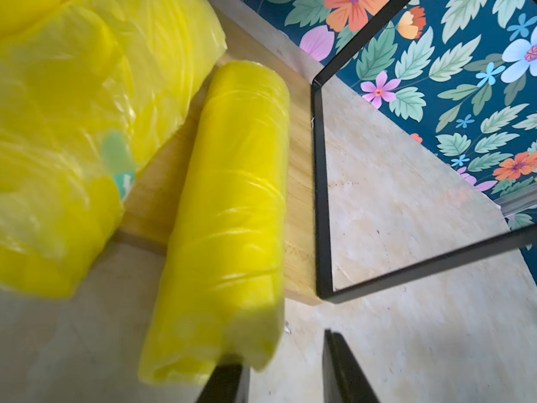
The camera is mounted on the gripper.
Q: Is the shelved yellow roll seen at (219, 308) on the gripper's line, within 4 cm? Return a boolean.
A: true
